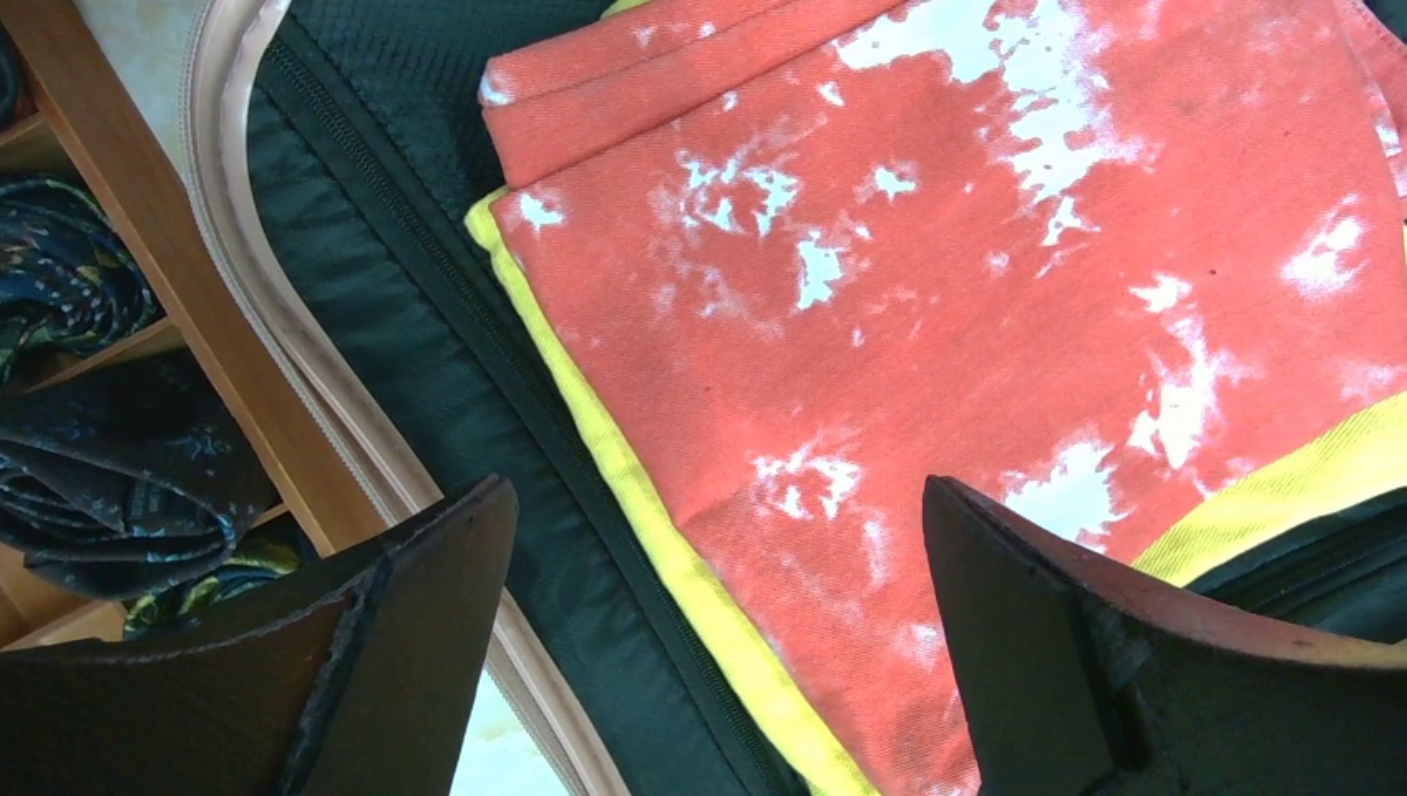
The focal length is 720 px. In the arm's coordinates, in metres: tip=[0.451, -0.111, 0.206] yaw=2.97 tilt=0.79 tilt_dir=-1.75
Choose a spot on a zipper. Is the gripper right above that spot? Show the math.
Zipper: pixel (281, 58)
Going straight down, the gripper lands at: (712, 438)
Gap right in the image ≈ -0.133 m
Gap up in the image ≈ 0.118 m
Image right, in the arm's axes = (cos(yaw), sin(yaw)) = (cos(2.97), sin(2.97)) = (-0.985, 0.171)
Image up, in the arm's axes = (-sin(yaw), cos(yaw)) = (-0.171, -0.985)
Move = gap right × image right + gap up × image up = -0.133 × (-0.985, 0.171) + 0.118 × (-0.171, -0.985) = (0.111, -0.139) m
Goal = tip + move = (0.451, -0.111) + (0.111, -0.139) = (0.562, -0.250) m
Length of the move = √(0.111² + (-0.139)²) = 0.178 m
Lined up (within 0.02 m)? 0.178 ≥ 0.02, so no
